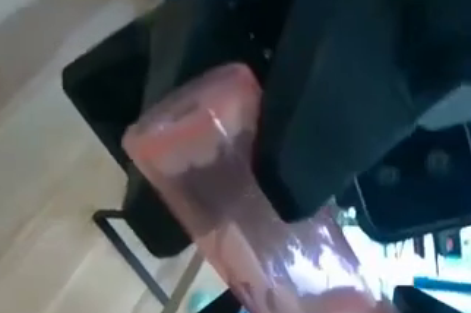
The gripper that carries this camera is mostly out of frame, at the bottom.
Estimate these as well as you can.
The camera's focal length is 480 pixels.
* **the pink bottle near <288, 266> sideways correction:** Left: 1 centimetre
